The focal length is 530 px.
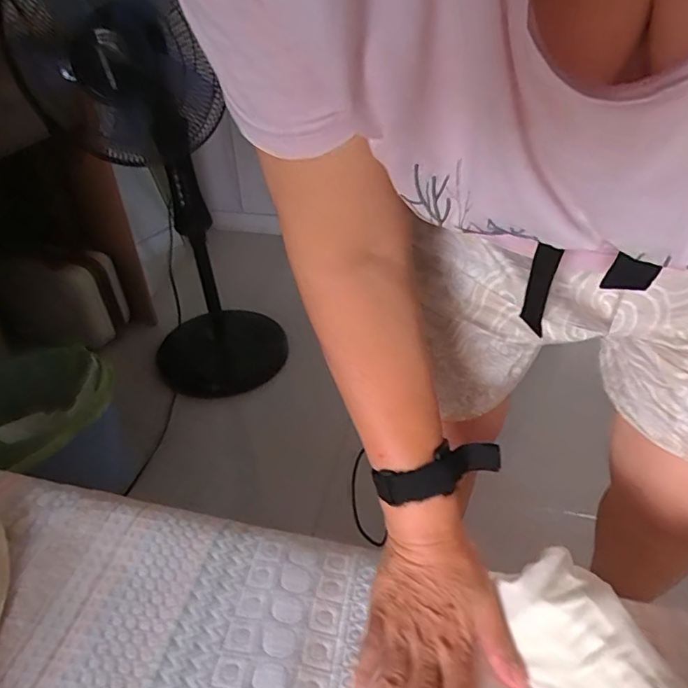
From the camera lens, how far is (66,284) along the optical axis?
1.322 metres

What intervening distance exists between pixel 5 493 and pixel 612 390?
22.99 inches

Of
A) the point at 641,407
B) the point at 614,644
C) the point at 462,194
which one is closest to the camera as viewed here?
the point at 462,194

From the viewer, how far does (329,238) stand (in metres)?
0.314

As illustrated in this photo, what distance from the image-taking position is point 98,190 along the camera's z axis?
4.201ft

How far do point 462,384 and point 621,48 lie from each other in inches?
12.97

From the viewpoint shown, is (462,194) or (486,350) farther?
(486,350)

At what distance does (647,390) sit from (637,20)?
33.3 cm

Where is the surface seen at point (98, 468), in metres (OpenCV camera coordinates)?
(-0.481, 0.245, 1.030)

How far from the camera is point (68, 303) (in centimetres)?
134.3

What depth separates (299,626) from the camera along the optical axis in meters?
0.388

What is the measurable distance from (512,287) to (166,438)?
912 mm

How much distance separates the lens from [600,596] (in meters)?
0.349

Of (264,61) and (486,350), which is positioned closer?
(264,61)

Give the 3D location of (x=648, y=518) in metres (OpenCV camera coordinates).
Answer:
(0.307, 0.176, 0.526)

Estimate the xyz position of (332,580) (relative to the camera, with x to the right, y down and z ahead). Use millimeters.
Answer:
(-9, 188, 416)

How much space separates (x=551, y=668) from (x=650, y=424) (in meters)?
0.235

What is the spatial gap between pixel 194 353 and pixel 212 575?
3.256 feet

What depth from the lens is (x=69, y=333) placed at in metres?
1.371

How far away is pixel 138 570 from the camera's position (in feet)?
1.403

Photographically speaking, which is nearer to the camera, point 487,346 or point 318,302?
point 318,302

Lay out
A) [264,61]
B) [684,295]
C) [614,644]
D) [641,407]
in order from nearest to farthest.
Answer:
[264,61]
[614,644]
[684,295]
[641,407]

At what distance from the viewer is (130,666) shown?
367mm
